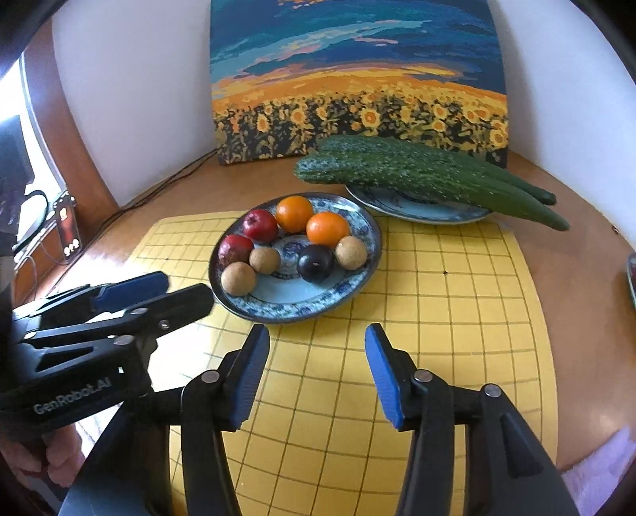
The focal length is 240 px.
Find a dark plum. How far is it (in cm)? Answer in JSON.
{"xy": [315, 262], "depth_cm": 16.9}
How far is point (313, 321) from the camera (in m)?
0.169
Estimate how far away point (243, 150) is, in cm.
38.0
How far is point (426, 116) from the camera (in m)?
0.277
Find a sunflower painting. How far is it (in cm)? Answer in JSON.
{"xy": [357, 79], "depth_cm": 27.7}
